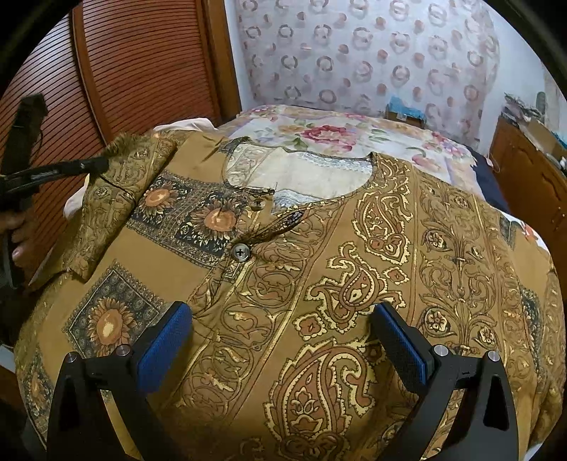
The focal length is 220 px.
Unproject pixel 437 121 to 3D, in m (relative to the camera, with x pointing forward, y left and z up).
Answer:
(1.202, -1.145, 0.888)

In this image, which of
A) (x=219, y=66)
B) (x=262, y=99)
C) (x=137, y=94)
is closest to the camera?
(x=137, y=94)

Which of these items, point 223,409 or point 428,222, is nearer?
point 223,409

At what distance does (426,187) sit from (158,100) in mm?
1044

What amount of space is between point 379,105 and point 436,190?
5.356 ft

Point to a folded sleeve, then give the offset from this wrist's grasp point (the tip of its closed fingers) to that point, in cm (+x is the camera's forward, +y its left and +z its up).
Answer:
[113, 199], offset (4.8, 17.5, 7.9)

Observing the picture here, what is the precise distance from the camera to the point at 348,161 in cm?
21.0

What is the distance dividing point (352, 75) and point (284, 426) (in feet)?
6.043

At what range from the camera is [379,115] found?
1.404 m

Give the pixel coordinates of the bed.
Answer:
(337, 135)

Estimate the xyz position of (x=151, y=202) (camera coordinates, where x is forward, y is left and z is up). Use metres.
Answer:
(0.191, 0.130, 0.038)

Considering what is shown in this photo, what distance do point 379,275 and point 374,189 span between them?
3.31 inches

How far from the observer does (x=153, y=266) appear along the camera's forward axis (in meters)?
0.144

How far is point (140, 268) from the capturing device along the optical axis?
0.144 metres

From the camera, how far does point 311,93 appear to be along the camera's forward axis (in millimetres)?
1497

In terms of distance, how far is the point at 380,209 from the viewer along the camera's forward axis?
0.515ft

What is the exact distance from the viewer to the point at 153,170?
21.3 cm

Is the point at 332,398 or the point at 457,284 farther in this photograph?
the point at 457,284

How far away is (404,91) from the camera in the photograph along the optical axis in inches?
46.50
